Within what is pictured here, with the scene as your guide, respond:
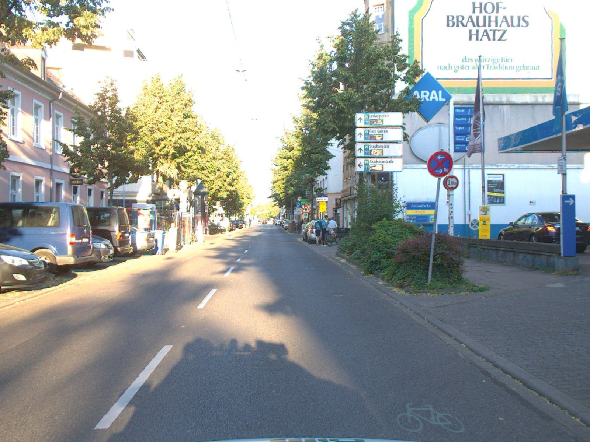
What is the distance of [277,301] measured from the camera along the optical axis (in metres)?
11.2

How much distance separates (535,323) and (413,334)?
6.26 ft

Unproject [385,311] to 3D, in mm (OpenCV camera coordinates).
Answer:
(1541, 1464, 10150)

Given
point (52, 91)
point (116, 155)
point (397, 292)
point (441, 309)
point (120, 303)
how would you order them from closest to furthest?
point (441, 309), point (120, 303), point (397, 292), point (116, 155), point (52, 91)

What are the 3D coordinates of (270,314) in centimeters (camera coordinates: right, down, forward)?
(-41, 145, 966)

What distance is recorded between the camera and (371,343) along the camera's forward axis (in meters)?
7.50

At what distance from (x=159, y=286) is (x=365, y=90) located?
15846 mm

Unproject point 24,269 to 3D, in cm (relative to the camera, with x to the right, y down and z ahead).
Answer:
(-569, 97, 1246)

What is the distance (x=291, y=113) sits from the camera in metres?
52.8

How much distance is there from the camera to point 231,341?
289 inches

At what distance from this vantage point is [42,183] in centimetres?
3223

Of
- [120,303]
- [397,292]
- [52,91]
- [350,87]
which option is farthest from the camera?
[52,91]

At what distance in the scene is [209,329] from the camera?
27.1 feet

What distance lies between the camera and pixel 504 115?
35970 millimetres

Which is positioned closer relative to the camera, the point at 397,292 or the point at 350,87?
the point at 397,292

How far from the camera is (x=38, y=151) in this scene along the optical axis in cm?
3132

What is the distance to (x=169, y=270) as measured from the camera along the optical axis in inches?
714

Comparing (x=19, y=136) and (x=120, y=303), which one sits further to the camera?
(x=19, y=136)

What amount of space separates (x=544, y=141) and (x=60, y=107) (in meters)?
26.3

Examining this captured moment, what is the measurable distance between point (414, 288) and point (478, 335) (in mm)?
4665

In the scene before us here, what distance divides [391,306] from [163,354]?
5.08 meters

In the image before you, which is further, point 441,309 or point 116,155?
point 116,155

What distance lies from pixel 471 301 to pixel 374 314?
7.43 feet
